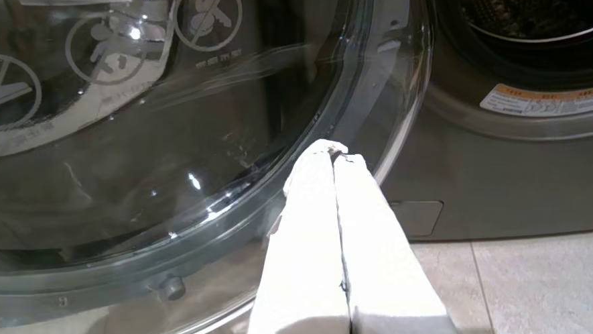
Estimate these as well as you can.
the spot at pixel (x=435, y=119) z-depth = 0.579m
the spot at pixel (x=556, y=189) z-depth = 0.708m
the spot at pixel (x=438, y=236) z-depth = 0.800m
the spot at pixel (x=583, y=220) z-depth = 0.791m
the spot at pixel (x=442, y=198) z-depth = 0.710m
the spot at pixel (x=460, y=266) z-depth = 0.803m
